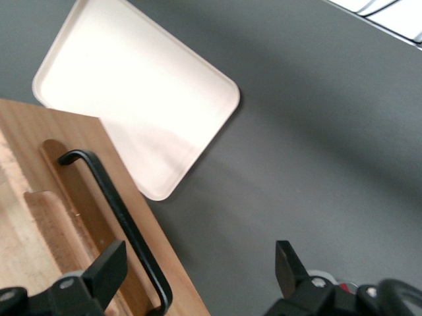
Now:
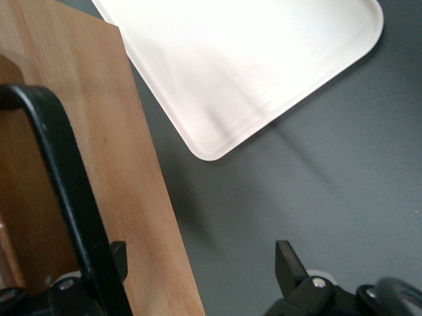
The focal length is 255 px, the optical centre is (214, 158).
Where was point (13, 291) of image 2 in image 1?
on the gripper
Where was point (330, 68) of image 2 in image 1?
[221, 118]
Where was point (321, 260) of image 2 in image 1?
[259, 244]
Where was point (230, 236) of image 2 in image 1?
[194, 251]
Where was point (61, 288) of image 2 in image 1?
on the gripper
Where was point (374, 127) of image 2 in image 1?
[257, 146]
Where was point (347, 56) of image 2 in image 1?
[228, 110]
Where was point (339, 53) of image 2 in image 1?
[223, 109]
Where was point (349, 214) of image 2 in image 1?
[264, 205]
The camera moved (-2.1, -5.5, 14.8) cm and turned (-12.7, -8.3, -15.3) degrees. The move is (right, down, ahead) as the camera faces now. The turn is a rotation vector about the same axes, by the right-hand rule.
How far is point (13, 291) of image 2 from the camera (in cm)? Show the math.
Match in image 1: it moves with the camera, so can't triangulate
Depth: about 9.4 cm
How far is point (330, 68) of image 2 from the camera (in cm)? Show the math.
Match in image 1: (221, 118)
Lens distortion: small
Without the rotation = (221, 118) rotated by (12.7, 8.3, 15.3) degrees = (279, 65)
Disparity in x = 279 - 330 = -51 px
Pixels from centre = 279 - 214 = 65 px
Depth = (focal length * move right - pixels from centre * move ahead) / disparity = (255 * (-2.1) - 65 * 14.8) / (-51) = (-535.5 - 962) / (-51) = -1497.5 / (-51) = 29.4 cm
